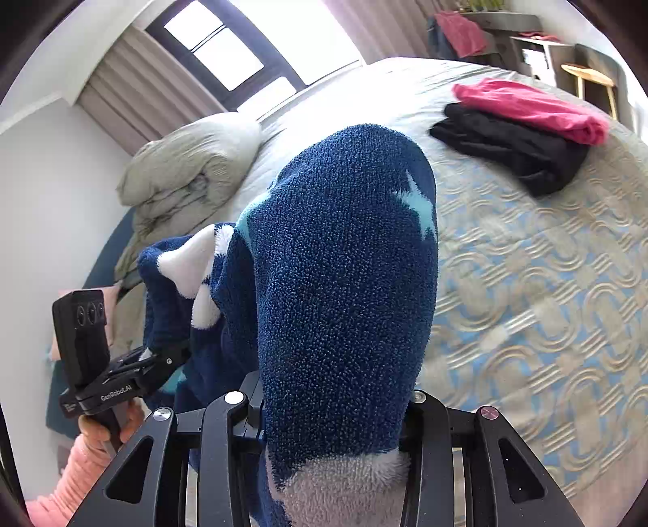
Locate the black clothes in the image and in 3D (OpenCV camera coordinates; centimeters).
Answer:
(514, 150), at (24.9, -17.7, 22.6)

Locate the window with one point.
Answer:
[226, 53]

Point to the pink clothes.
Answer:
(533,105)

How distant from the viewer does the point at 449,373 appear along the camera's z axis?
18.7 cm

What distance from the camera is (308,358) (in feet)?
0.21

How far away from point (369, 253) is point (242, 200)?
72.8 cm

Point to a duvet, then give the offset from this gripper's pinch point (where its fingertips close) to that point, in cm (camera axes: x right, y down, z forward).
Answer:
(186, 170), offset (-47.9, -42.4, 57.0)

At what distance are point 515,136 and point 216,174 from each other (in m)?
0.82

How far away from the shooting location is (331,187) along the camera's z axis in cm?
7.2

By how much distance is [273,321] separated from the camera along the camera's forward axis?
71 millimetres

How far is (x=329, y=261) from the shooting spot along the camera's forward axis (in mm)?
69

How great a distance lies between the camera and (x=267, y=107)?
1827 mm

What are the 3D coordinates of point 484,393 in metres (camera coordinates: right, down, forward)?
(0.130, 0.089, 0.160)

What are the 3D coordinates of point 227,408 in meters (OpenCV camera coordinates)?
(-0.033, 0.042, 0.073)

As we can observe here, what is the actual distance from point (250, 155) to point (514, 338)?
3.336ft

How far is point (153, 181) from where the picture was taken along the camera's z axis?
2.328 ft

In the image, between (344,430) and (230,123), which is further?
(230,123)

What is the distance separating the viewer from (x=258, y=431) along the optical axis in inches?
2.70

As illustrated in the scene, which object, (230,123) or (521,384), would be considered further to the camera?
(230,123)

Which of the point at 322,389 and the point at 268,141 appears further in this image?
the point at 268,141

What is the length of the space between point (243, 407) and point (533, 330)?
222 millimetres
